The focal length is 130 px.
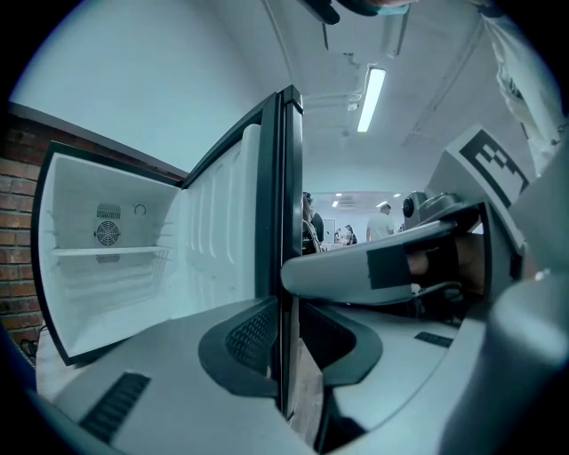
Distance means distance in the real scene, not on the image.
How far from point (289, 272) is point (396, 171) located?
3754mm

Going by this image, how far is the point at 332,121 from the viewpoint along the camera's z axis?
1.90 m

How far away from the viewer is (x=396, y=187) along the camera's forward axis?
100.19 inches

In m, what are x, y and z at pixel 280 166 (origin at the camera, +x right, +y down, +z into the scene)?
(-0.005, -0.054, 0.111)

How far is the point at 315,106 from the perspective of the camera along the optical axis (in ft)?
5.29

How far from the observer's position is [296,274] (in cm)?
8.3

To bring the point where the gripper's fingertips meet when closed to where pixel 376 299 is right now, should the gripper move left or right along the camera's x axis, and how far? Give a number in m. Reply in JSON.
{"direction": "right", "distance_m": 0.038}

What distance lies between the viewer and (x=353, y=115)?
1.69 m

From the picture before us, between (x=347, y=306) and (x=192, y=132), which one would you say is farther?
(x=192, y=132)

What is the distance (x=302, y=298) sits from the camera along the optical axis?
85 mm

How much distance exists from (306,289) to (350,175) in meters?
3.31

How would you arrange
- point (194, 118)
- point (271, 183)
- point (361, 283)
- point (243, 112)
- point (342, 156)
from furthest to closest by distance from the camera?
1. point (342, 156)
2. point (243, 112)
3. point (194, 118)
4. point (271, 183)
5. point (361, 283)

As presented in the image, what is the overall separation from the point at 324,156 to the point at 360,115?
1239mm

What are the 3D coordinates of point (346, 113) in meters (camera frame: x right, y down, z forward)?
(0.965, -1.873, 1.664)

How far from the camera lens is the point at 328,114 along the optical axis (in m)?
1.75

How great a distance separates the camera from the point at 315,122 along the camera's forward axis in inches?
77.94

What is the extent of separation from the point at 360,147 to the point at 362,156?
9.55 inches

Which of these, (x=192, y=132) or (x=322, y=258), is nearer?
(x=322, y=258)

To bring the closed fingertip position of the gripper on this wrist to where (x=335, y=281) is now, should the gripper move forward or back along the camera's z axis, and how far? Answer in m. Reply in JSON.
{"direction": "back", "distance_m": 0.042}

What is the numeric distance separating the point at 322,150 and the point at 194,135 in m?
2.83

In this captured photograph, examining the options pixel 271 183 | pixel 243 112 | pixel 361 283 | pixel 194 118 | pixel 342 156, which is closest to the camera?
pixel 361 283

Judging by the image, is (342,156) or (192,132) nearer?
(192,132)

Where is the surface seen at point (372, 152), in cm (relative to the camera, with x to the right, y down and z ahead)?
(195.2, -175.4, 252.1)

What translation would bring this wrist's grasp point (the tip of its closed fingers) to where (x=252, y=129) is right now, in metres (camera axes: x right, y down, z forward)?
(-0.045, -0.164, 0.016)

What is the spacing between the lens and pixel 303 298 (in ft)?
0.27

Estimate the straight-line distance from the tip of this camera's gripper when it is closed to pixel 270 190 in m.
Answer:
0.09

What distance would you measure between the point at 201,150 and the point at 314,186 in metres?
2.60
